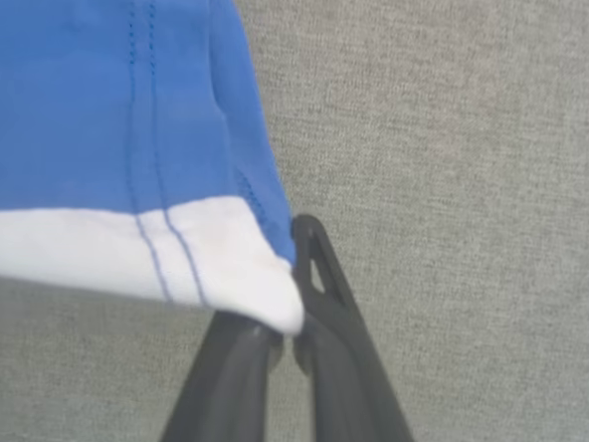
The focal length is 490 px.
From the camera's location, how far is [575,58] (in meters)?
0.168

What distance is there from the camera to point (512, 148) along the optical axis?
16.8cm

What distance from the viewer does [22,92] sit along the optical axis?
13.0 cm

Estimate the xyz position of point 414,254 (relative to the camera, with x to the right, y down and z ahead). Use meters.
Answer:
(0.040, 0.011, 0.166)

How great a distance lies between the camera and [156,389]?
0.543 ft

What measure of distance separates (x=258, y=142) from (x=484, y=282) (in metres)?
0.089

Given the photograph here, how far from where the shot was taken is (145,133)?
0.435 ft

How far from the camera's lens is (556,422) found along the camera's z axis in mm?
172

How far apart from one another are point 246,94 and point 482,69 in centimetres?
8.1

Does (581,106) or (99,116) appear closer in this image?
(99,116)

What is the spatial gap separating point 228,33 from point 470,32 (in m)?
0.081

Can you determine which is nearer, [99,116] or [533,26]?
[99,116]

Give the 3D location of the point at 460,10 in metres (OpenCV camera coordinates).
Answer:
(0.056, -0.071, 0.163)

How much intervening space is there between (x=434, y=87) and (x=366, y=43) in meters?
0.027

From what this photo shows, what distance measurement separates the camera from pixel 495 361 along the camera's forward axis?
17.0 centimetres

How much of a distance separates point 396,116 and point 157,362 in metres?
0.113

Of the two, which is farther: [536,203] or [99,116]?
[536,203]

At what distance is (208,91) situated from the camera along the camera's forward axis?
5.36 inches

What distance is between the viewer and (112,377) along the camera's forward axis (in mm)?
164

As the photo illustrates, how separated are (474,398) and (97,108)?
0.491ft

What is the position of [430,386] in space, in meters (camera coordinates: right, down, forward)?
(0.045, 0.054, 0.169)
